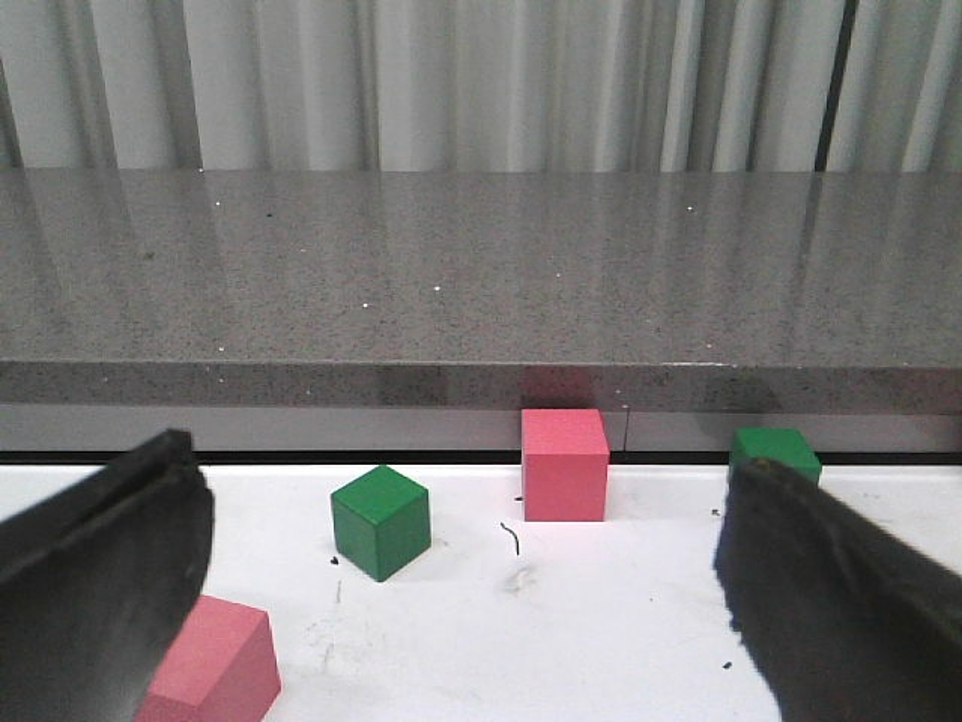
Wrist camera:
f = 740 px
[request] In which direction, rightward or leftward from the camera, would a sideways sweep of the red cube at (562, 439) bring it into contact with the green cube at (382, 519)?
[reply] Leftward
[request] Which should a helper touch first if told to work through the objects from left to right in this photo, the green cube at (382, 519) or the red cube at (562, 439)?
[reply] The green cube
